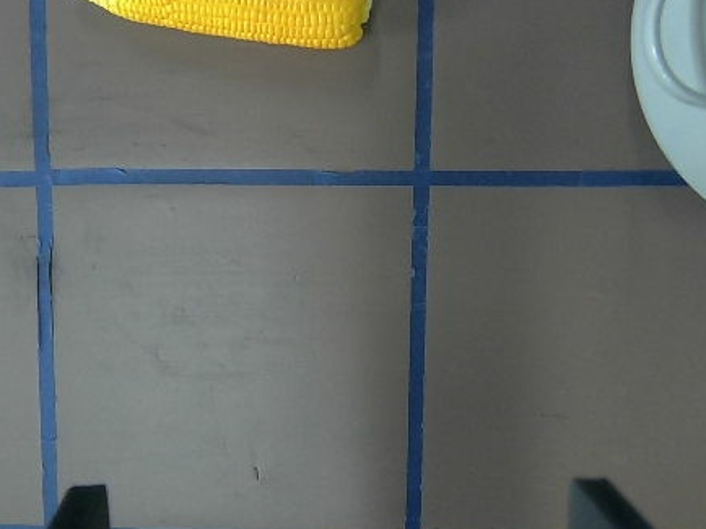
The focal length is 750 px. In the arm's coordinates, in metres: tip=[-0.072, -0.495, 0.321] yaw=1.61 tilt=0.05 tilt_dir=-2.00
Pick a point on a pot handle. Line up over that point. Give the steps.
Pot handle: at (705, 18)
Spot straight below the gripper: (319, 278)
Offset right in the image ≈ 0.174 m
Offset up in the image ≈ 0.135 m
Image right, in the arm's axes = (cos(yaw), sin(yaw)) = (cos(1.61), sin(1.61)) = (-0.039, 0.999)
Image up, in the arm's axes = (-sin(yaw), cos(yaw)) = (-0.999, -0.039)
Move = offset right * image right + offset up * image up = 0.174 * (-0.039, 0.999) + 0.135 * (-0.999, -0.039) = (-0.142, 0.169) m
Goal = tip + move = (-0.072, -0.495) + (-0.142, 0.169) = (-0.214, -0.326) m
Distance to move = sqrt((-0.142)^2 + 0.169^2) = 0.221 m
Lined up to begin with (within 0.02 m)? 0.221 >= 0.02, so no
